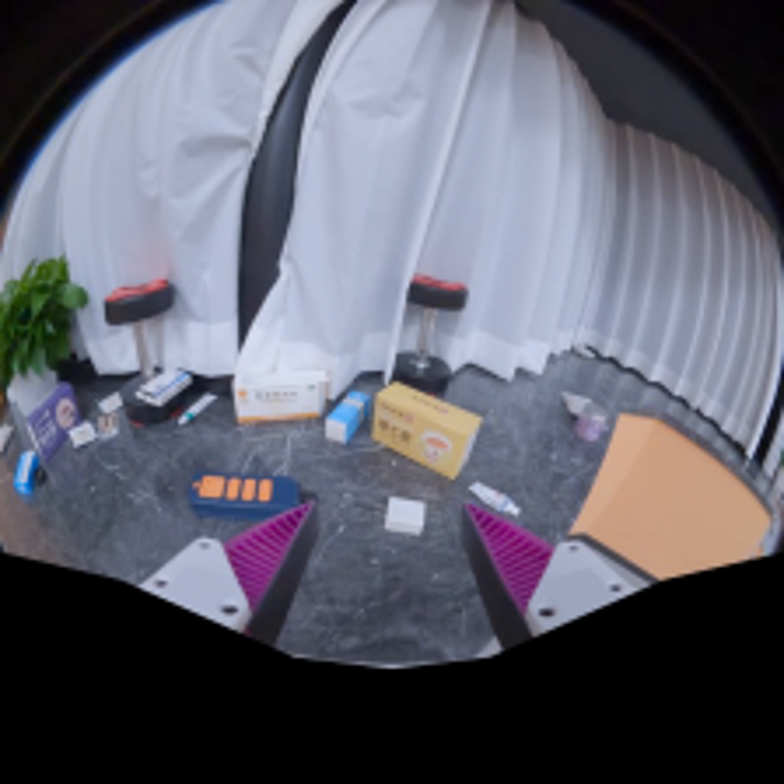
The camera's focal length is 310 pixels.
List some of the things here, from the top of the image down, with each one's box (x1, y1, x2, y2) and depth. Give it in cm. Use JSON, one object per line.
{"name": "white and orange box", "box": [234, 371, 329, 424], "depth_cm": 56.1}
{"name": "blue and white box", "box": [136, 371, 192, 406], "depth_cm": 47.1}
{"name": "yellow cardboard box", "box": [371, 382, 483, 480], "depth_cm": 50.3}
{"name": "blue and white box", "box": [326, 392, 371, 444], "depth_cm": 56.4}
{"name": "dark blue power strip", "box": [189, 472, 301, 522], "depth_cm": 35.1}
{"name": "white small box", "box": [385, 497, 424, 536], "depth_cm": 39.6}

